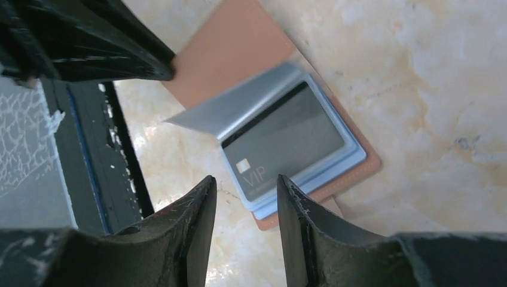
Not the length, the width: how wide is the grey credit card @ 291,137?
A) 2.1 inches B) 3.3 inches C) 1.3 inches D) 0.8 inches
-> A
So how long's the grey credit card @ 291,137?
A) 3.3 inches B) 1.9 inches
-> A
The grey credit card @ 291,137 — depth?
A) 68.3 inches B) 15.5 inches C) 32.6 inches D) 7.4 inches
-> D
